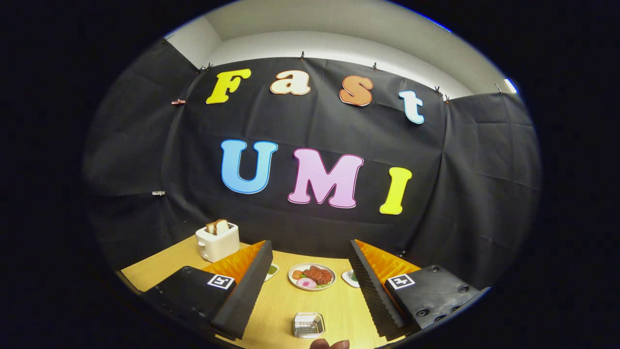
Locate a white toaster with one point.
<217, 242>

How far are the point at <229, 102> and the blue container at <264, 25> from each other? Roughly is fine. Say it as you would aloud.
no blue container in this image

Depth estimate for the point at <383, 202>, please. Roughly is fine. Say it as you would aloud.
eighty centimetres

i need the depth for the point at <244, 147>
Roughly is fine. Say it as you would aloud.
seventy-eight centimetres

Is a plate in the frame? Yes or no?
yes

